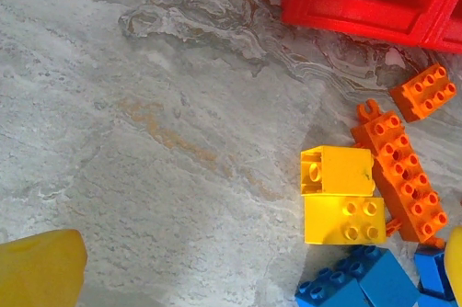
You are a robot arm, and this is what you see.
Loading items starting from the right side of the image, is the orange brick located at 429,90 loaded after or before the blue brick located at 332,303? before
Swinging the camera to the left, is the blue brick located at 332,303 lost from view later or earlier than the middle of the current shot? earlier
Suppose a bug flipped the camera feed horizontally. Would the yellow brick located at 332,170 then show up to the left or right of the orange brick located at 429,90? right
